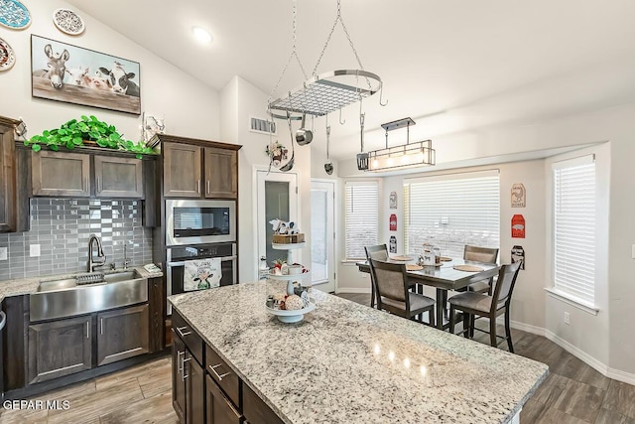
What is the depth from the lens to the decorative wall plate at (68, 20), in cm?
328.1
